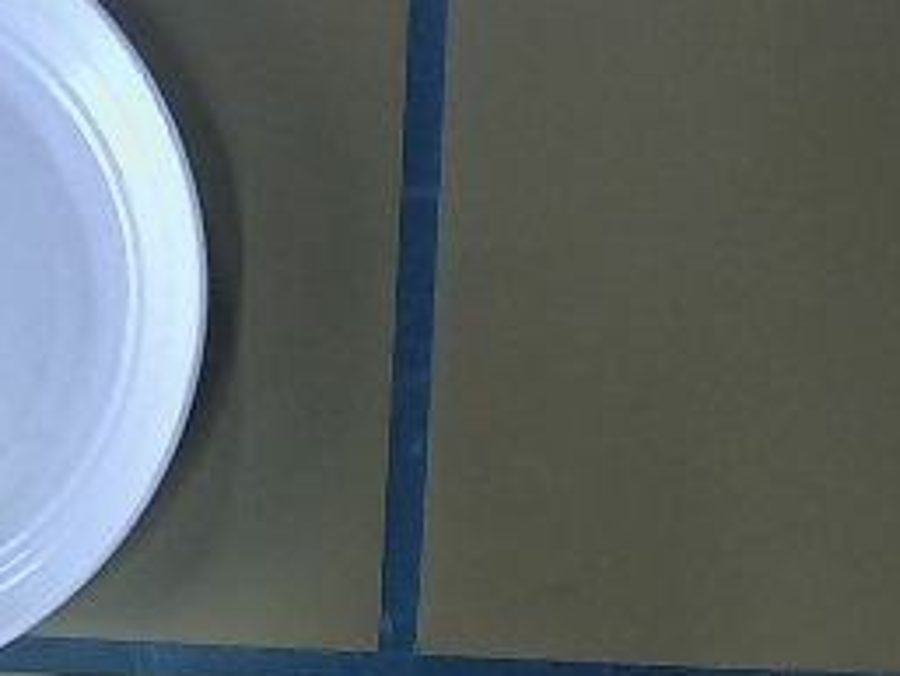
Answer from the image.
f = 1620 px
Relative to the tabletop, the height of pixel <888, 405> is 0 mm.
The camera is 417 mm above the tabletop.
